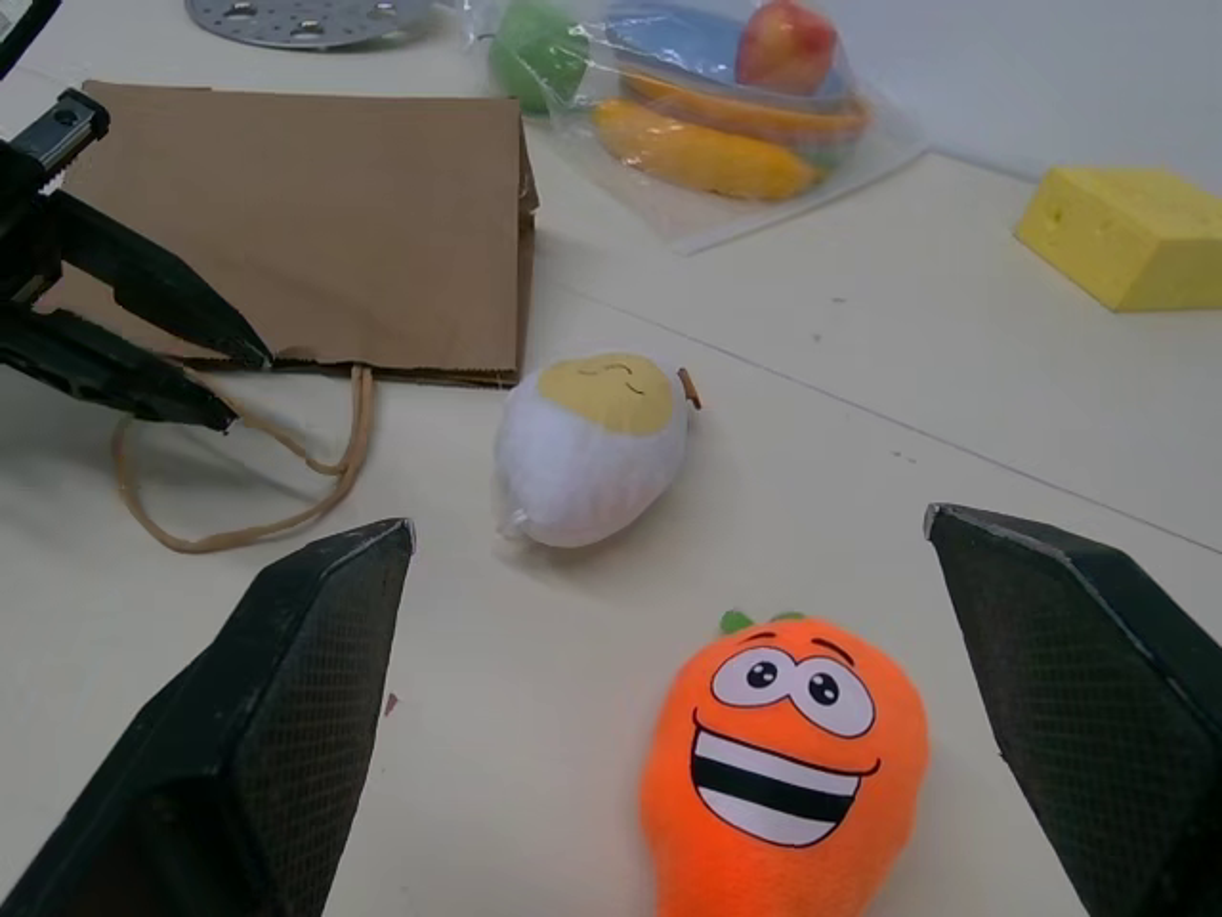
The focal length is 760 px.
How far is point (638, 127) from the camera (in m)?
0.494
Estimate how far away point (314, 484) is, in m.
0.270
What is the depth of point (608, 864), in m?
0.200
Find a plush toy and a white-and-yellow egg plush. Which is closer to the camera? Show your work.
Plush toy: at (791, 744), depth ≈ 16.6 cm
White-and-yellow egg plush: at (592, 438), depth ≈ 24.1 cm
Comparison: 16.6 < 24.1
Answer: plush toy
